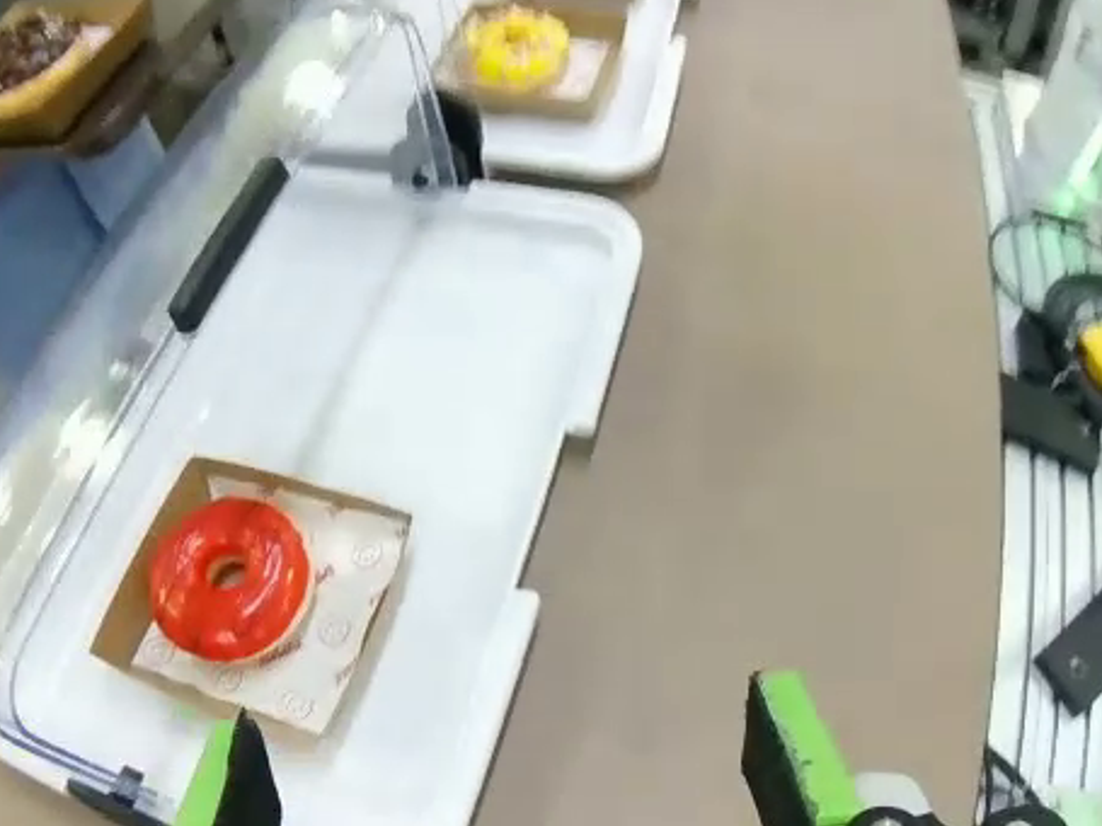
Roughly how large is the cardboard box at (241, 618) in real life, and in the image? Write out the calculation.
Real span ≈ 13.5 cm
Opposite edges: (204, 709), (299, 481)
Apparent span = √((299 - 204)² + (709 - 481)²) = 247 px
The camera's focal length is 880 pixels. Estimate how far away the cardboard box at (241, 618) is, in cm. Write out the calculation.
Distance = focal length · real span / apparent span = 880 · 13.5 / 247 = 48.1 cm
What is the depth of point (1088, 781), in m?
0.468
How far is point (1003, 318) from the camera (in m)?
0.672
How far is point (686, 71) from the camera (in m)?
0.671
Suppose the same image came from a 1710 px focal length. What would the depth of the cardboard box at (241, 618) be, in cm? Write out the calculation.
Distance = focal length · real span / apparent span = 1710 · 13.5 / 247 = 93.5 cm
